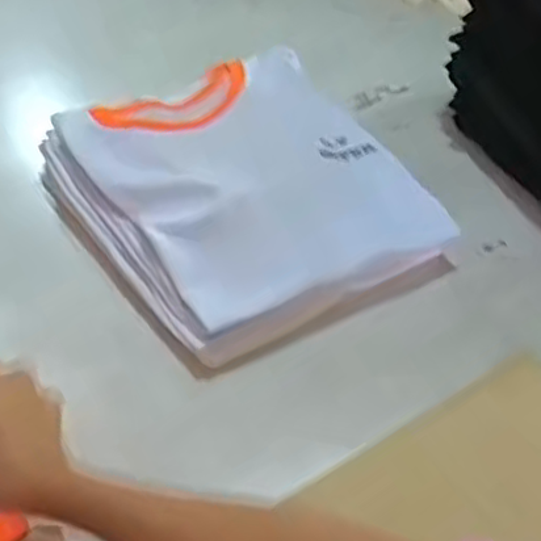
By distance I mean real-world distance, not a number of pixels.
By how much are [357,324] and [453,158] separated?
304 mm

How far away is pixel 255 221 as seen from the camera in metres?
0.716

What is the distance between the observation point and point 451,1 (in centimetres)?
114.4

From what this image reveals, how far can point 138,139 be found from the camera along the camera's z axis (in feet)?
2.595

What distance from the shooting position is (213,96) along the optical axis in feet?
2.892

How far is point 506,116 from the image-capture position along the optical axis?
0.831 m

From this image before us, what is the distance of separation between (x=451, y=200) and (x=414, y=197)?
0.586 ft

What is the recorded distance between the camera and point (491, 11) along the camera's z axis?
812 mm

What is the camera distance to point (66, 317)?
0.735 meters

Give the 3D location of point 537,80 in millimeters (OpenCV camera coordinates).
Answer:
(259, -181, 762)

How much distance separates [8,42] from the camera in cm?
121.1

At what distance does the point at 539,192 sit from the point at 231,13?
596 mm

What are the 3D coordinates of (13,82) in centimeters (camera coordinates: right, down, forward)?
(-38.0, -27.7, 122.3)

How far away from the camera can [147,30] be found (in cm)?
124.1

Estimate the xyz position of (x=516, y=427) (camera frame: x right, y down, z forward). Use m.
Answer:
(0.190, 0.121, 0.587)

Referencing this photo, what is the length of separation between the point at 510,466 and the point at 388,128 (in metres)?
0.499
